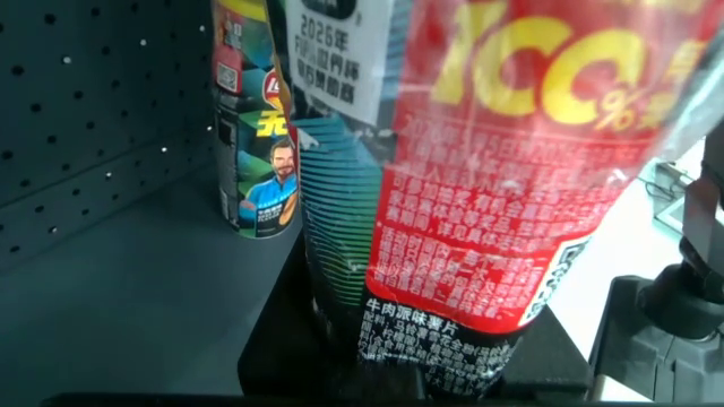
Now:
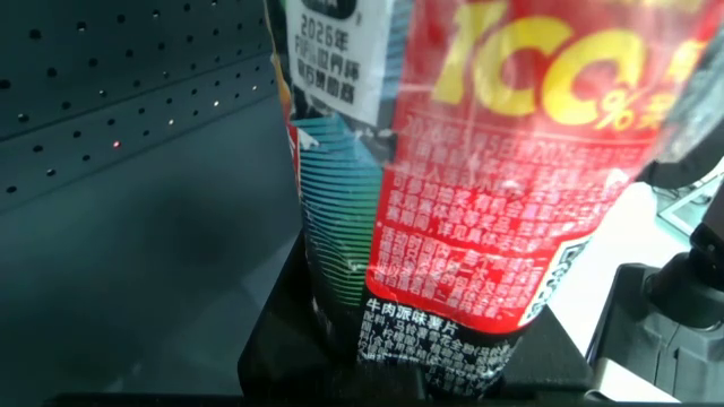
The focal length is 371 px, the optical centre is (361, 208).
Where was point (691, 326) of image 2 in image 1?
[686, 337]
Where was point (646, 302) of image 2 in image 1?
[641, 315]
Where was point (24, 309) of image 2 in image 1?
[32, 366]
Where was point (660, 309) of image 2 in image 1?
[654, 322]
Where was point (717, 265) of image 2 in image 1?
[705, 277]
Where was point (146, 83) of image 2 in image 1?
[143, 137]
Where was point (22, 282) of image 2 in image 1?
[30, 339]
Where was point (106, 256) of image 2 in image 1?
[110, 307]
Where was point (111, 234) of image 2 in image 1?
[114, 285]
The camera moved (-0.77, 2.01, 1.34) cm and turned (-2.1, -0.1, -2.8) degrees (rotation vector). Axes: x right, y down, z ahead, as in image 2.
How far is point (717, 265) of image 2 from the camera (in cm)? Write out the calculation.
Same point in image 1: (705, 277)
Lens distortion: small
Without the rotation = (705, 277) rotated by (2.1, 0.1, 2.8) degrees = (700, 280)
Disparity in x = 700 − 717 = -17 px
Pixels from centre = 700 − 361 = 339 px
Depth = (focal length × move right − pixels from centre × move ahead) ÷ disparity = (371 × (-0.77) − 339 × 1.34) ÷ (-17) = (-285.67 − 454.26) ÷ (-17) = -739.93 ÷ (-17) = 43.5 cm
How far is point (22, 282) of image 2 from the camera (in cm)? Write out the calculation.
Same point in image 1: (30, 339)
Lens distortion: small
Without the rotation = (30, 339) rotated by (2.1, 0.1, 2.8) degrees = (29, 308)
Disparity in y = 308 − 282 = 26 px
Pixels from centre = 308 − 208 = 100 px
Depth = (focal length × move down − pixels from centre × move ahead) ÷ disparity = (371 × 2.01 − 100 × 1.34) ÷ 26 = (745.71 − 134) ÷ 26 = 611.71 ÷ 26 = 23.5 cm
